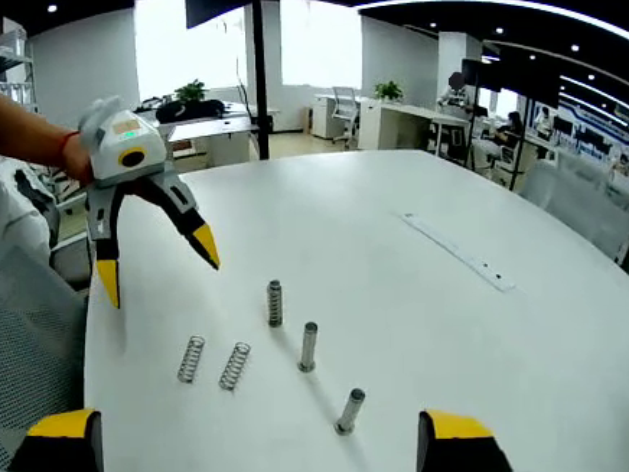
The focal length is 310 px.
The spot at (202, 231) further away than the spot at (222, 124)?
Answer:
no
How much extra distance from the camera does the spot at (217, 74) have compared with the spot at (199, 87)? I need it in m.
Answer:
1.2 metres
Need to know the nearer one: the spot at (126, 292) or the spot at (508, 182).
Answer:
the spot at (126, 292)
Say the depth of the spot at (351, 117). I need it in m.
Answer:
4.4 metres
How much is the distance from the spot at (222, 124) to the spot at (351, 117)? I need it in m.
Answer:
3.7 metres
In the actual world, the spot at (199, 87) is how far from the spot at (202, 231)? I need it in m.
Answer:
3.1 metres
